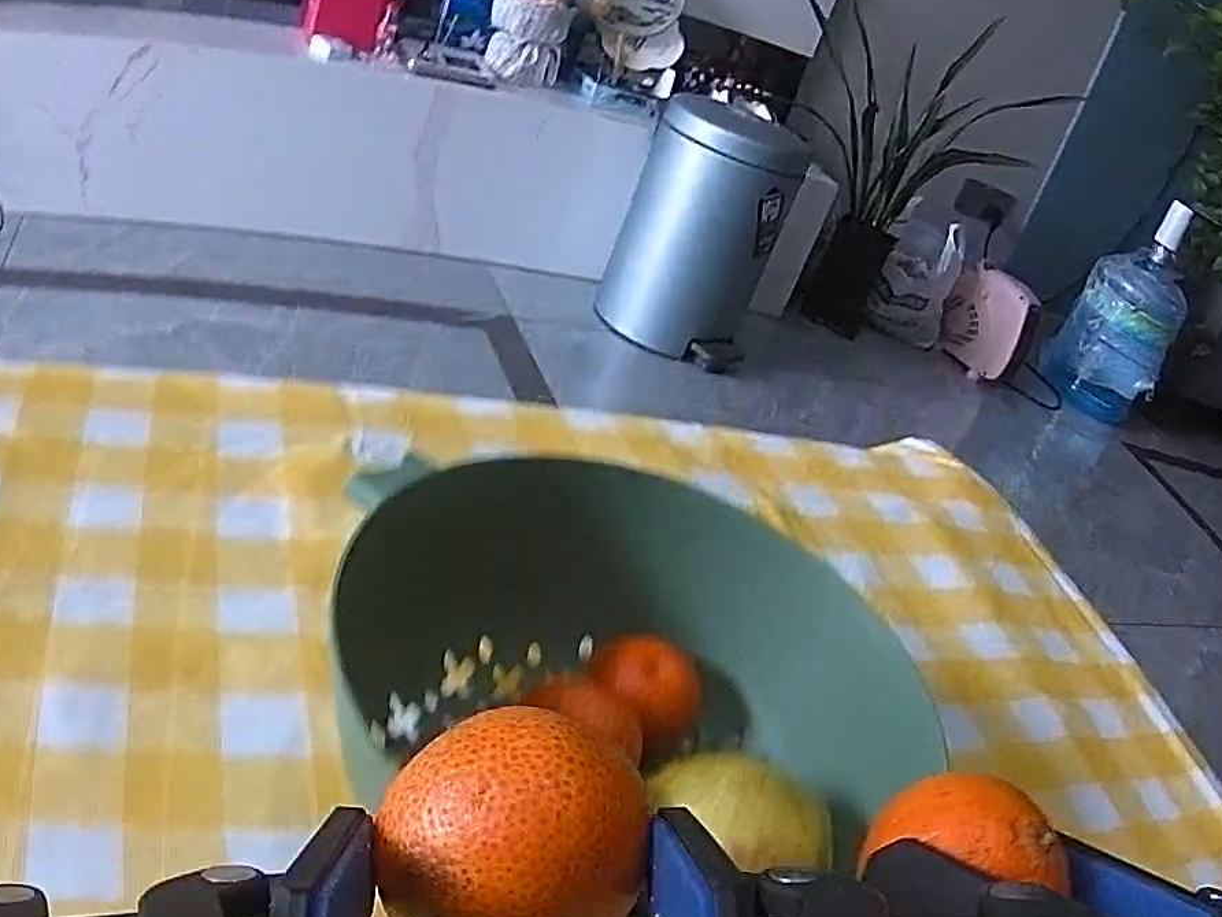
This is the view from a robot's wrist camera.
| the grey bin near (718, 184) breadth | 23 cm |
| estimated depth of the grey bin near (718, 184) | 146 cm |
